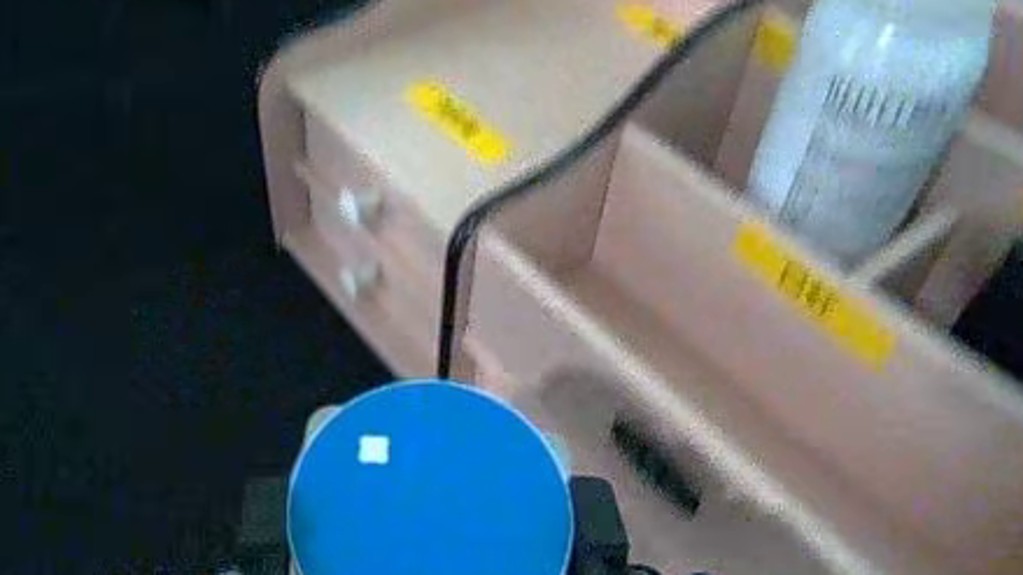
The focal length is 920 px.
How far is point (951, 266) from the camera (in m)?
0.27
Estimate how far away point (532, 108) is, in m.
0.33
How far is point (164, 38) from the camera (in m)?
0.51
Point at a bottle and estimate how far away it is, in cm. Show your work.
Pixel: (882, 82)
Opposite edges: (810, 10), (975, 92)
Size in the image = √((975 - 810)² + (92 - 10)²) = 184 px
Actual size ≈ 4.4 cm
Distance = focal length × actual size / size in the image = 920 × 4.4 / 184 = 22.0 cm
